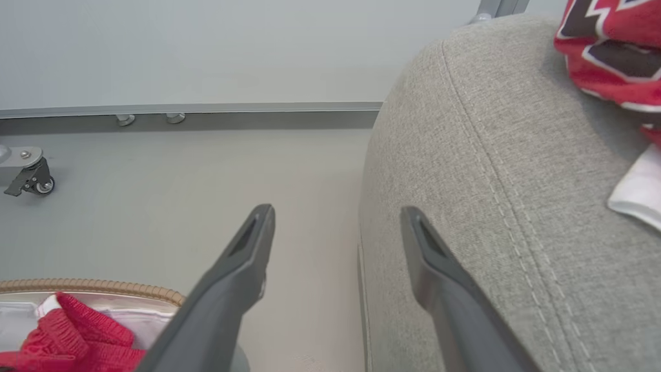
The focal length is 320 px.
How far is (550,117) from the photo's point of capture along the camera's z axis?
0.155 metres

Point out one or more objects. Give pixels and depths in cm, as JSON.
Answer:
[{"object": "red jersey", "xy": [655, 40], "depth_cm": 11.6}]

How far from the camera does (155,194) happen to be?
0.549 meters

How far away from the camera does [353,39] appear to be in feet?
1.666

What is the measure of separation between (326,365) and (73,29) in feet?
2.029

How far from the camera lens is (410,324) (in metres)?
0.167

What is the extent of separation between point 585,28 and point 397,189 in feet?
0.411

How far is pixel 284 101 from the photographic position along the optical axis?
593mm

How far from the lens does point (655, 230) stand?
0.110 metres

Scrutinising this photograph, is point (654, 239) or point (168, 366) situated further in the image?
point (654, 239)

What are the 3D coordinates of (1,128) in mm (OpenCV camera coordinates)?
(-732, -128, 659)

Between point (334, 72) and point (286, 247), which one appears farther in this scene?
point (334, 72)

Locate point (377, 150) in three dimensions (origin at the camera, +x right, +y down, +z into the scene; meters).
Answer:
(0.040, -0.029, 0.264)

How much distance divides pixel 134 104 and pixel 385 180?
0.560 metres

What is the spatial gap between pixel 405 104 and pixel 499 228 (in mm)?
128

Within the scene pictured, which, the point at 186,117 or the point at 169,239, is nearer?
the point at 169,239

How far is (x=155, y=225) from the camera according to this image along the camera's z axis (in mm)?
510

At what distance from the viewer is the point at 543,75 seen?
0.569 feet
